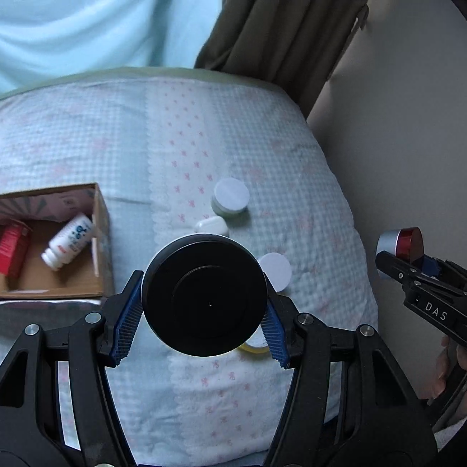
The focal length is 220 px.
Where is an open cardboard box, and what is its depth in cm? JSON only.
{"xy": [31, 247], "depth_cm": 32.9}
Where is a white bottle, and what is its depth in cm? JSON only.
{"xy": [69, 240], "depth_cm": 31.2}
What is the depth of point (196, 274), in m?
0.08
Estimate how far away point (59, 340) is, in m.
0.06
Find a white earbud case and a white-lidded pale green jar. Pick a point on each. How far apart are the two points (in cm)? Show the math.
White earbud case: at (211, 225), depth ≈ 40.5 cm
White-lidded pale green jar: at (230, 197), depth ≈ 41.0 cm
Difference across the image ≈ 6.4 cm
Depth difference = 41.0 - 40.5 = 0.5 cm
Total distance = sqrt(difference across the image^2 + depth difference^2) = sqrt(6.4^2 + 0.5^2) = 6.4 cm
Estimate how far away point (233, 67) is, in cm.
65.0
